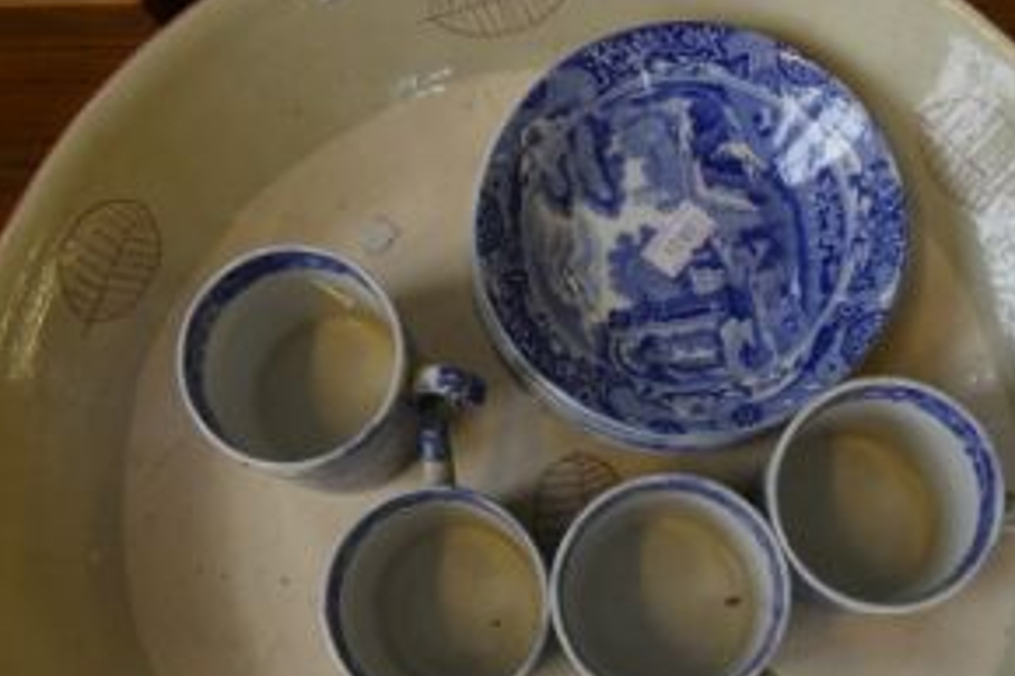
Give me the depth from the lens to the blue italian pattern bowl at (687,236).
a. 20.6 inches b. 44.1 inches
a
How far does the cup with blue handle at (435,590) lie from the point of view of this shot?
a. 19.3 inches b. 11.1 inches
a
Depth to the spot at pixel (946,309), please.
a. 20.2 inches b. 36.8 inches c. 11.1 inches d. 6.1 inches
a
